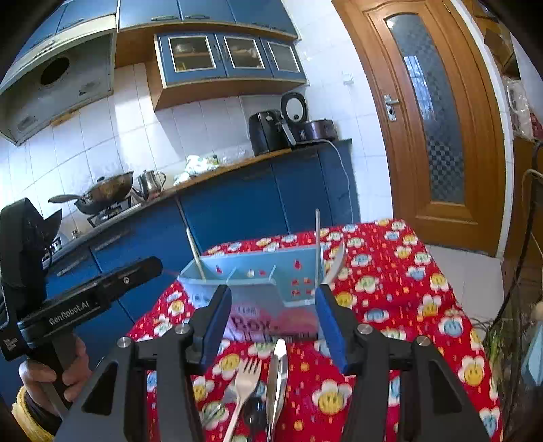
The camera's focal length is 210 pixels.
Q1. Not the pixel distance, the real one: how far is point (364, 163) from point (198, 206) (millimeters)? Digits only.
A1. 1193

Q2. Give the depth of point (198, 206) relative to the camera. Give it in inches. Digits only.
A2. 29.7

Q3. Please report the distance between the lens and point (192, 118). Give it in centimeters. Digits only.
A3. 111.4

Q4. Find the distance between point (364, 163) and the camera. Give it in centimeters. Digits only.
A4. 134.0

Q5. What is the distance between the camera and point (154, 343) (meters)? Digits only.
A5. 0.064

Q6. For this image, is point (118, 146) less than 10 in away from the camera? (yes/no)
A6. no

